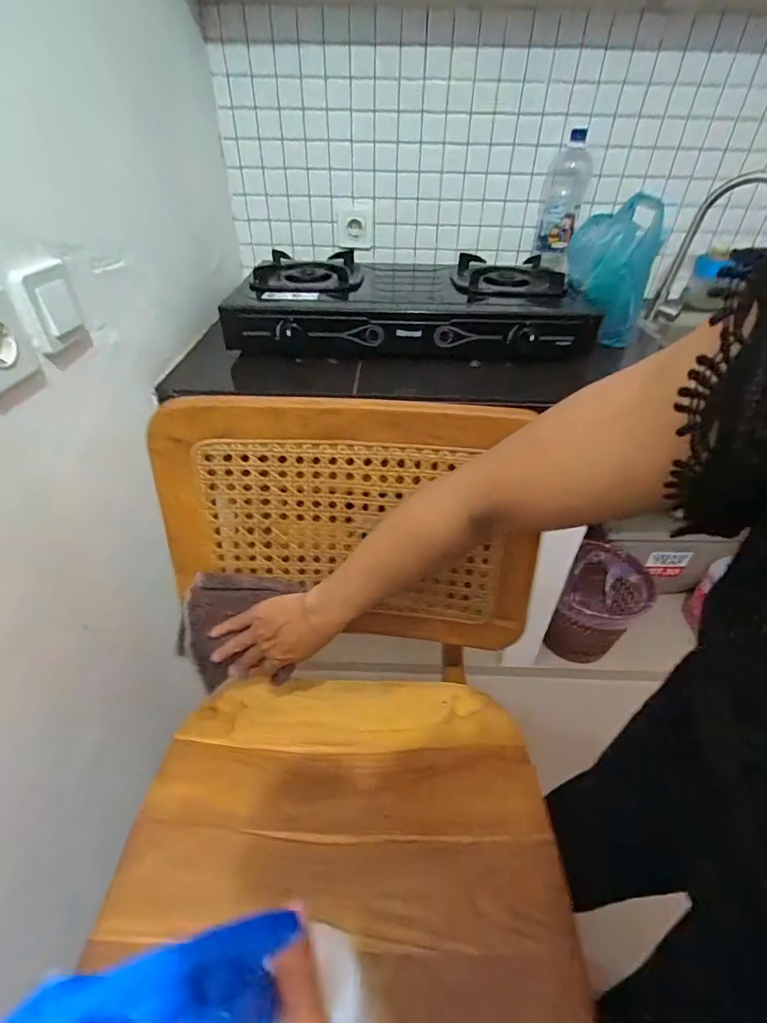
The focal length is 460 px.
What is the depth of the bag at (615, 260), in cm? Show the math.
Opposite edges: (650, 194), (601, 346)
Real size ~ 29.2 cm
Size in the image = sqrt((650 - 601)**2 + (346 - 194)**2) = 160 px
Distance = focal length * real size / size in the image = 460 * 29.2 / 160 = 84.0 cm
